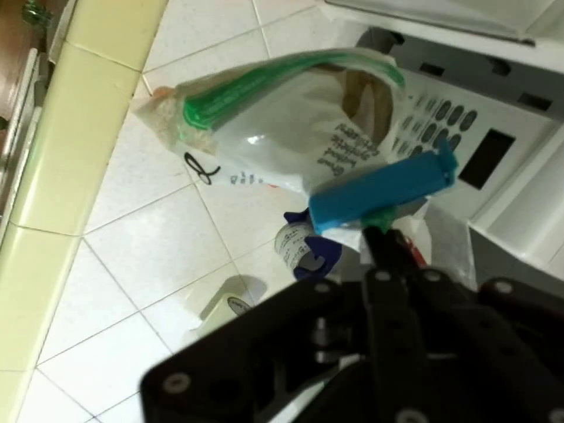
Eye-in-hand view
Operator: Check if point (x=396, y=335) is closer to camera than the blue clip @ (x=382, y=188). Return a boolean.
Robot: True
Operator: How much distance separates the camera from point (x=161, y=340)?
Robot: Approx. 49.2 centimetres.
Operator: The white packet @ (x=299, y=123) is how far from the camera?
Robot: Approx. 15.4 centimetres.
